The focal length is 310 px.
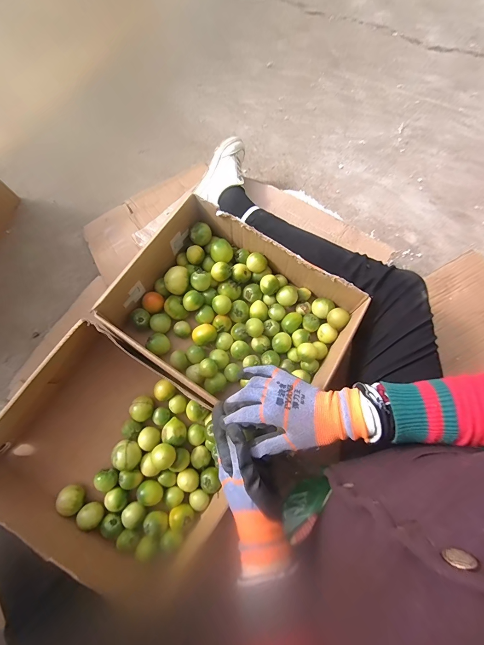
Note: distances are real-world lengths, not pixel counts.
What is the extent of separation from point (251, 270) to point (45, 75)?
0.898 metres

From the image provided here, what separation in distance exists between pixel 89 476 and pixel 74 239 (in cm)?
53.6

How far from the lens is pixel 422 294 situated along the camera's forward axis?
1.579 feet

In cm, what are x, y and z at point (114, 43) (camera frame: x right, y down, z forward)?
(-36.9, -80.8, 88.8)

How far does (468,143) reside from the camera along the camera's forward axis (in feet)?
2.605

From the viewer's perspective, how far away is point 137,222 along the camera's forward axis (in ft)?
2.318

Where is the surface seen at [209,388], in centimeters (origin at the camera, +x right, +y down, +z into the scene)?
(-5.5, 11.2, 51.7)

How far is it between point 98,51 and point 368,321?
3.484 ft

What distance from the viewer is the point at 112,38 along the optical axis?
0.894 m

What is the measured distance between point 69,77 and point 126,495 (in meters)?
1.085

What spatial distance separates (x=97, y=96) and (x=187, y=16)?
1.222 ft

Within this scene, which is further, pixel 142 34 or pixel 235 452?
pixel 142 34

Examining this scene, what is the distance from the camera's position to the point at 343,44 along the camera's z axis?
35.41 inches

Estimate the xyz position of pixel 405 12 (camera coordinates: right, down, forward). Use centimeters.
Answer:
(49.1, -93.1, 92.1)

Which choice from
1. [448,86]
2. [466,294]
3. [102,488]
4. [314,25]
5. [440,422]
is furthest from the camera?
[314,25]

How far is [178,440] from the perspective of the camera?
0.499 m

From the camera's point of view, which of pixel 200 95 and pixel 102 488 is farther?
pixel 200 95

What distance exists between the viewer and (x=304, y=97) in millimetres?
855

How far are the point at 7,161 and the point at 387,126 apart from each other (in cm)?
102.5

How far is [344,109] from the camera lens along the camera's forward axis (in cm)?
83.6

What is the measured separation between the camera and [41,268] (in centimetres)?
70.7

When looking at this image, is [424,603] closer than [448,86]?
Yes

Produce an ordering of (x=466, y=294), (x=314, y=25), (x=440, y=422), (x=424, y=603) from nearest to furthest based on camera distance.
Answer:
(x=424, y=603) < (x=440, y=422) < (x=466, y=294) < (x=314, y=25)
